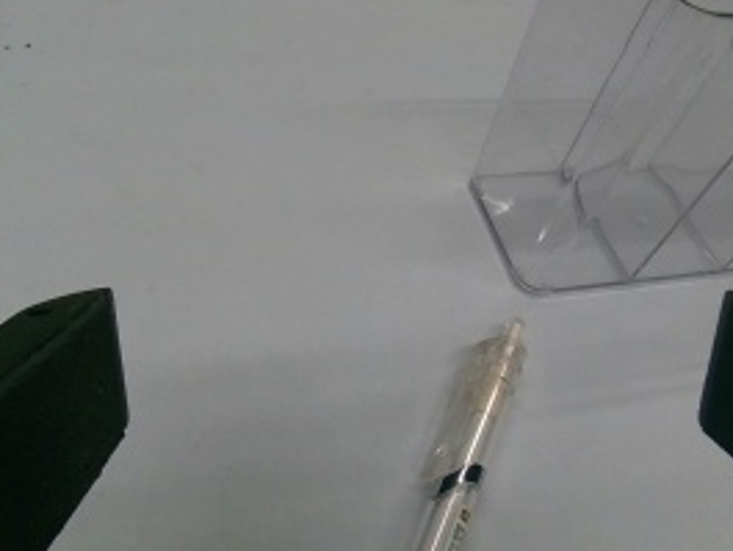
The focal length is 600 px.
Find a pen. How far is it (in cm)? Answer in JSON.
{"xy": [488, 372], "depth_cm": 18.1}
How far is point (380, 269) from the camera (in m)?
0.201
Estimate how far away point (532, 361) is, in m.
0.190
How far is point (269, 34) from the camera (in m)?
0.272
